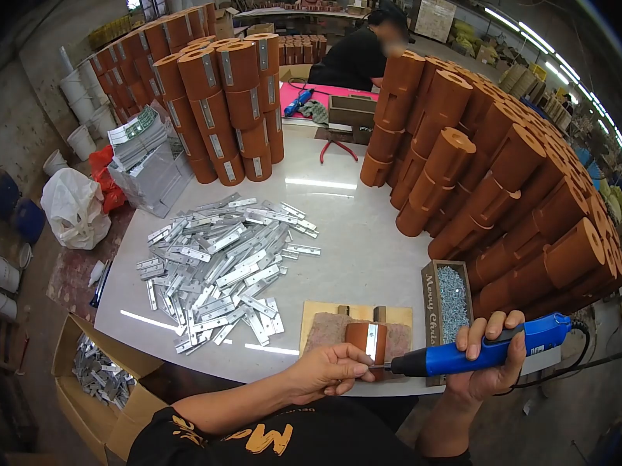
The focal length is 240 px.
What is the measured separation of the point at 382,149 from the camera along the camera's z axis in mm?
563

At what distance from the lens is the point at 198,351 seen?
0.430 m

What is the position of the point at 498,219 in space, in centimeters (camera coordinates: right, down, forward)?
(38.4, -3.6, 38.4)

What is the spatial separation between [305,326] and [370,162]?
1.482 feet

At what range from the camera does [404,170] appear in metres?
0.555

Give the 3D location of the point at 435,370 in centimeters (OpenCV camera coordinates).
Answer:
(14.6, 15.6, 21.7)

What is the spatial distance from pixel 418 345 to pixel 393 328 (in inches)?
3.24

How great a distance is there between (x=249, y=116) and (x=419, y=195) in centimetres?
41.9

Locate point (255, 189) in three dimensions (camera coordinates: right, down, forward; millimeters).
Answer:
(-156, -124, 666)

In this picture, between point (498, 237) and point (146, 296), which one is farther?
point (146, 296)

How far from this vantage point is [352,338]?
0.400 m

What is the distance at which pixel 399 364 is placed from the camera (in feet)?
0.844

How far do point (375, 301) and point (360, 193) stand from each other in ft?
1.024

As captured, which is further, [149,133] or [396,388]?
[149,133]

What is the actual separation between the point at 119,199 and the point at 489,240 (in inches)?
40.29

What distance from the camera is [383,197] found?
2.199 ft

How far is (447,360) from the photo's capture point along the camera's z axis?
20.8 cm

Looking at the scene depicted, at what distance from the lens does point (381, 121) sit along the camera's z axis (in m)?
0.518

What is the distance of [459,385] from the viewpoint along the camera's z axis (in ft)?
0.663

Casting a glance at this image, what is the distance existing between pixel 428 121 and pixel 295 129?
1.790 ft
